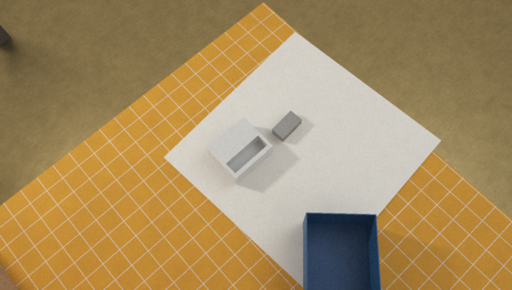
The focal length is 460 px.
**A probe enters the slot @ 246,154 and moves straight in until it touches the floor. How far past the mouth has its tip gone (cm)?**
3

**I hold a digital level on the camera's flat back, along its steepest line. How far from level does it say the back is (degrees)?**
21

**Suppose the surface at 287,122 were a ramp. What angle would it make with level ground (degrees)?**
0

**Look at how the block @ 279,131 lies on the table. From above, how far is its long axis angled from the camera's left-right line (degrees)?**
47

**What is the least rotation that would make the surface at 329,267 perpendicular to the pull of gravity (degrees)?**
0

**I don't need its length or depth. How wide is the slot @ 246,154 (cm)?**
3

